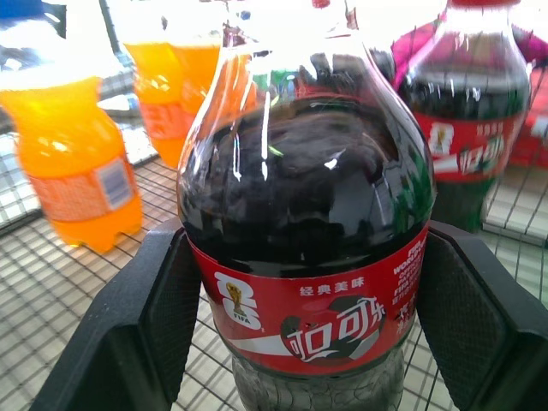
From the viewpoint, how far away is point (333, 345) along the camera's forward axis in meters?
0.069

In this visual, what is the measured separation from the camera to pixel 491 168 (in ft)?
0.562

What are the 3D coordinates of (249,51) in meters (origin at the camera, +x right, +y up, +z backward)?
(-0.004, 0.031, -0.069)

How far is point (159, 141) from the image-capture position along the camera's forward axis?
0.323m

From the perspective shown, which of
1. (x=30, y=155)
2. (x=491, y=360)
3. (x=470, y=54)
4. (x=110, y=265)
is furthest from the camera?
(x=110, y=265)

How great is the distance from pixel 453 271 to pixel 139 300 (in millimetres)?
64

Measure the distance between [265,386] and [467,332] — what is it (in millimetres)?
48

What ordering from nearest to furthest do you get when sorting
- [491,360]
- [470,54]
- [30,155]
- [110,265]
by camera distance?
[491,360] < [470,54] < [30,155] < [110,265]

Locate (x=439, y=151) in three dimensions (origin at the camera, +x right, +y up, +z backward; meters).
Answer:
(0.084, 0.026, -0.168)

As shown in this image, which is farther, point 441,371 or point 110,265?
point 110,265

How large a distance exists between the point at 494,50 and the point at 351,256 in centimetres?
15.0

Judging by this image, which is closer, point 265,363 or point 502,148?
point 265,363

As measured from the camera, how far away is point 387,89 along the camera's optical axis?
0.233 ft

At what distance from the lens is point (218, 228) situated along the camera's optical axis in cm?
6.4

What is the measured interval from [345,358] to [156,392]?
39 millimetres

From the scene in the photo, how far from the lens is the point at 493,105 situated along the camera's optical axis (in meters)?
0.154

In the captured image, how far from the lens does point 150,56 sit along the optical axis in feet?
0.931

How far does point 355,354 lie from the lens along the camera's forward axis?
2.82 inches

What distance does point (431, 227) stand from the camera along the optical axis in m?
0.081

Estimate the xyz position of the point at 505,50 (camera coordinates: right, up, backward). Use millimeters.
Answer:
(106, 69, -152)

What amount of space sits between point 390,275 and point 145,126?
1.002 ft

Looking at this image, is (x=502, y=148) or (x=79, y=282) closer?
(x=502, y=148)

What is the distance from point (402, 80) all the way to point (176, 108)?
19.9 centimetres
